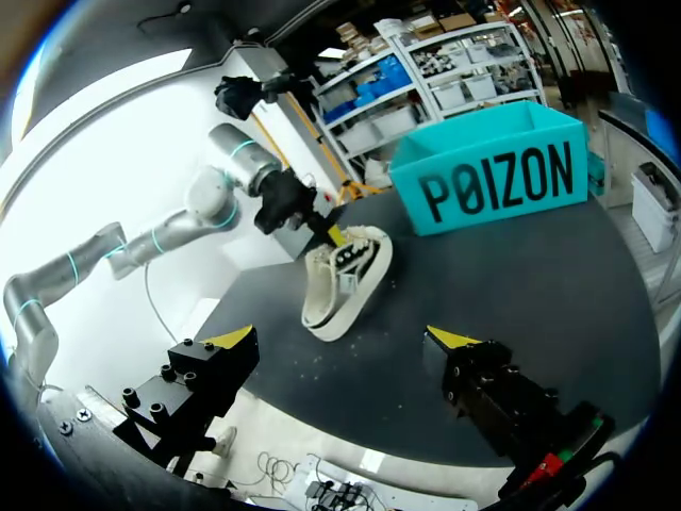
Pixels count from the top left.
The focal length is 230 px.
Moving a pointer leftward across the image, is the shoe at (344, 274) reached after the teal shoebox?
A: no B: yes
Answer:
B
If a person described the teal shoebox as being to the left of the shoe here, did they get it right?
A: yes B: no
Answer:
B
